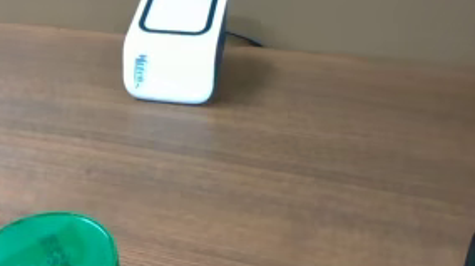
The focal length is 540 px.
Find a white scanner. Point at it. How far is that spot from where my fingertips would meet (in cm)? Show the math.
Where the fingertips would meet: pixel (201, 254), depth ~ 9.5 cm
White scanner: pixel (176, 37), depth ~ 51.5 cm
Forward = object depth - fingertip depth = 51.5 - 9.5 = 42.0 cm
Right of the fingertips ~ -2.4 cm
Down from the fingertips ~ -5.1 cm
Distance = sqrt(forward**2 + right**2 + down**2) = sqrt(42.0**2 + (-2.4)**2 + (-5.1)**2) = 42.4 cm
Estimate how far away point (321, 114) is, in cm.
50.8
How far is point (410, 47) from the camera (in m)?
0.60
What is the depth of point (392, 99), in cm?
53.0
